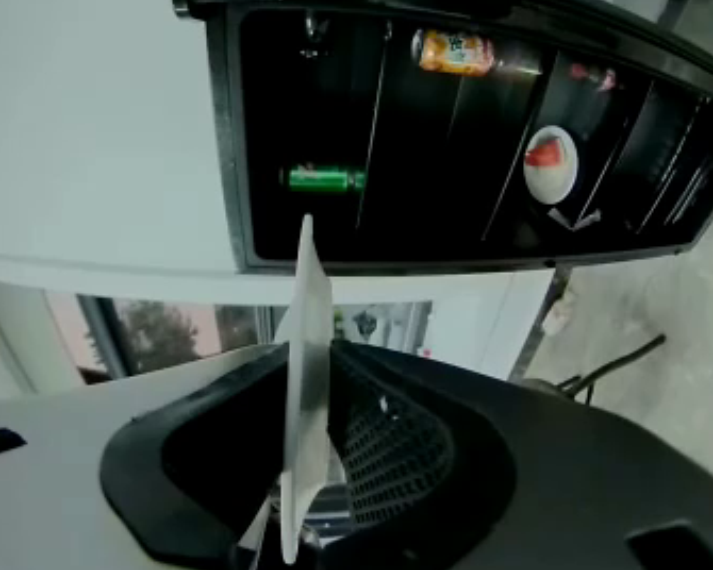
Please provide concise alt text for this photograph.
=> A gripper's-eye view of a black, divided container holding drinks and a few other small items.
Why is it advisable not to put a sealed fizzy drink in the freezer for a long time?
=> The liquid expands as it freezes, which may cause the container to burst.
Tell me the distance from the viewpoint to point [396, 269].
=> 18 inches
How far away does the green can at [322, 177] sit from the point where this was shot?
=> 19 inches
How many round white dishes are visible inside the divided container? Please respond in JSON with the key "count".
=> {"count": 1}
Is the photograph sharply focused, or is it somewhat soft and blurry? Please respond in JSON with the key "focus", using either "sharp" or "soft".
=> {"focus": "soft"}
